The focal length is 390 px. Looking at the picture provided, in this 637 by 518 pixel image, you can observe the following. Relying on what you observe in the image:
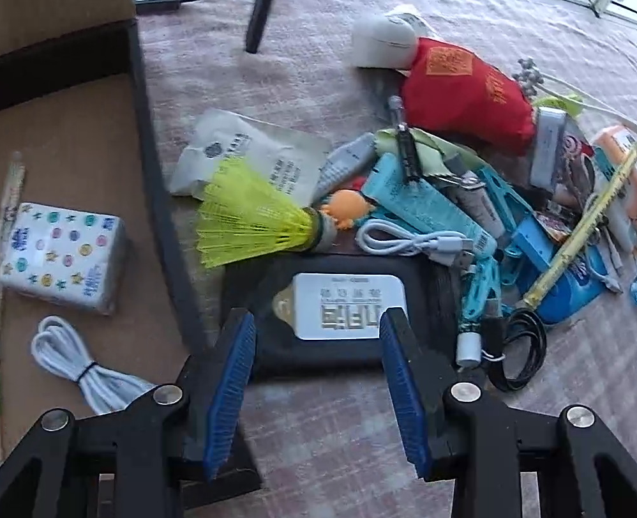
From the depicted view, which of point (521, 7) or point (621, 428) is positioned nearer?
point (621, 428)

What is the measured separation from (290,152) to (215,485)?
0.208 metres

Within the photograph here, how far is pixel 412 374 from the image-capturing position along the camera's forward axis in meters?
0.089

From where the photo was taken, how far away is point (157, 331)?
0.686 feet

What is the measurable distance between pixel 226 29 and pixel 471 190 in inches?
10.27

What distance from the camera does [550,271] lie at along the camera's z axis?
0.823ft

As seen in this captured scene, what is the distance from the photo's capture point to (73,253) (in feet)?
0.606

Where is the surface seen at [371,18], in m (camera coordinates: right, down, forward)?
(0.044, -0.199, 0.281)

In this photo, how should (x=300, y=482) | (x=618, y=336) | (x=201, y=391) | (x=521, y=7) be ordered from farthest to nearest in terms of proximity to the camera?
(x=521, y=7), (x=618, y=336), (x=300, y=482), (x=201, y=391)

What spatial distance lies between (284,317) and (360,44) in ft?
0.751

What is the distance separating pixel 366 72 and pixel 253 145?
0.146 m

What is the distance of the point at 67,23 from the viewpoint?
0.223 metres

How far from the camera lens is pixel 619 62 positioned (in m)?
0.525

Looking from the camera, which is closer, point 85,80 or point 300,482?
point 300,482

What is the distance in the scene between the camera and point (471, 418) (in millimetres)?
72

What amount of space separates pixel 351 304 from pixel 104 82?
25.9 centimetres

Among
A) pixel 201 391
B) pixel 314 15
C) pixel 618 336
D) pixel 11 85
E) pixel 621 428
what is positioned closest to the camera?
pixel 201 391

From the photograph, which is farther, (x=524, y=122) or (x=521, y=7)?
(x=521, y=7)

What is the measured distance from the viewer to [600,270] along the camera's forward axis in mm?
298

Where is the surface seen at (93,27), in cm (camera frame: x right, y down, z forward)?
(-17.6, -17.3, 22.7)

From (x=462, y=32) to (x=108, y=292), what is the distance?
18.14 inches

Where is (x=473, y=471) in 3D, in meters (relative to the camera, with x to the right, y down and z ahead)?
(0.027, 0.038, 0.058)

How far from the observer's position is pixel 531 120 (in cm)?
25.4
